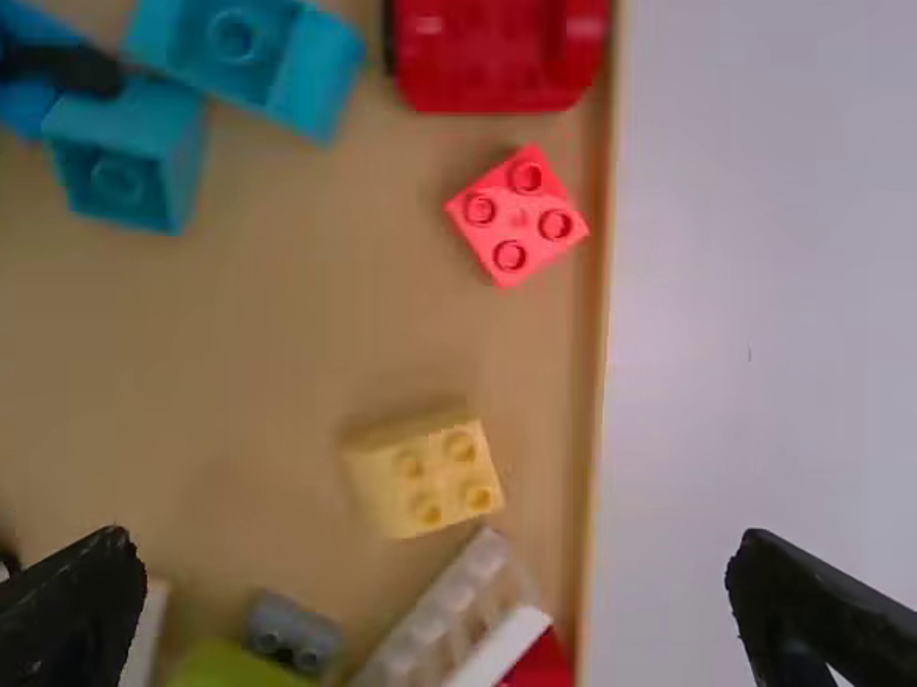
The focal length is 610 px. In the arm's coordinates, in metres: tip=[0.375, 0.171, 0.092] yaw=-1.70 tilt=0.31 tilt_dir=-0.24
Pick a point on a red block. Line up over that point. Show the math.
Red block: pixel (520, 215)
Where the gripper would land: (419, 393)
Gap right in the image ≈ 0.030 m
Gap up in the image ≈ 0.058 m
Image right, in the arm's axes = (cos(yaw), sin(yaw)) = (cos(-1.70), sin(-1.70)) = (-0.129, -0.992)
Image up, in the arm's axes = (-sin(yaw), cos(yaw)) = (0.992, -0.129)
Move = gap right × image right + gap up × image up = 0.030 × (-0.129, -0.992) + 0.058 × (0.992, -0.129) = (0.054, -0.037) m
Target = tip + move = (0.375, 0.171) + (0.054, -0.037) = (0.429, 0.134) m
Distance to move = √(0.054² + (-0.037)²) = 0.065 m
Lined up before the move (within 0.02 m)? 0.065 ≥ 0.02, so no
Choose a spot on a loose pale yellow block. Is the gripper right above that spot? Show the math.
Loose pale yellow block: pixel (426, 473)
Where the gripper would land: (419, 393)
Gap right in the image ≈ 0.002 m
Gap up in the image ≈ -0.022 m
Image right, in the arm's axes = (cos(yaw), sin(yaw)) = (cos(-1.70), sin(-1.70)) = (-0.129, -0.992)
Image up, in the arm's axes = (-sin(yaw), cos(yaw)) = (0.992, -0.129)
Move = gap right × image right + gap up × image up = 0.002 × (-0.129, -0.992) + (-0.022) × (0.992, -0.129) = (-0.022, 0.001) m
Target = tip + move = (0.375, 0.171) + (-0.022, 0.001) = (0.353, 0.172) m
Distance to move = √((-0.022)² + 0.001²) = 0.022 m
Lined up (within 0.02 m)? 0.022 ≥ 0.02, so no
